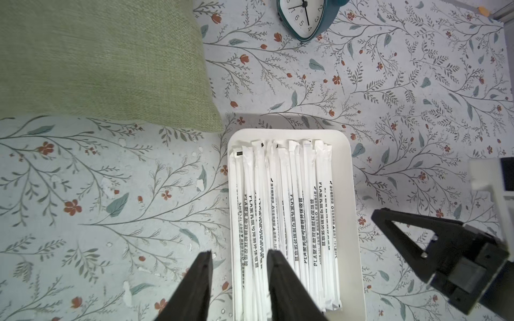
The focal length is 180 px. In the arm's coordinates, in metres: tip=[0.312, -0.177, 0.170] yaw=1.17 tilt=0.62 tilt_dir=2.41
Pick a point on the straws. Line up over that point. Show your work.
Straws: at (291, 208)
Going straight down, the gripper lands at: (219, 211)
Error right in the picture: about 0.104 m
Error up in the picture: about 0.002 m
Picture right, in the arm's axes = (cos(yaw), sin(yaw)) = (cos(1.17), sin(1.17)) = (0.390, 0.921)
Picture up, in the arm's axes = (-sin(yaw), cos(yaw)) = (-0.921, 0.390)
Move = error right * picture right + error up * picture up = 0.104 * (0.390, 0.921) + 0.002 * (-0.921, 0.390) = (0.039, 0.097) m
Goal = tip + move = (0.312, -0.177) + (0.039, 0.097) = (0.351, -0.080) m
Distance to move = sqrt(0.039^2 + 0.097^2) = 0.105 m
Lined up to begin with (within 0.02 m)? 0.105 >= 0.02, so no
